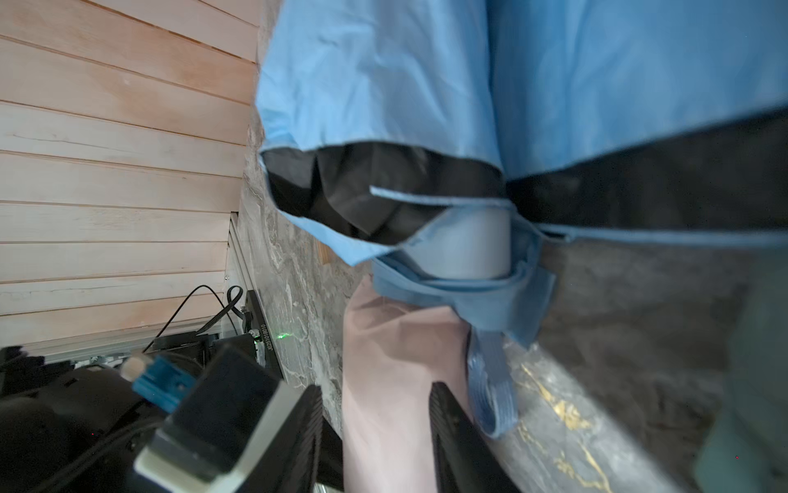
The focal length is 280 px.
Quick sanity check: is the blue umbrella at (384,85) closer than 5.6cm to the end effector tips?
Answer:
No.
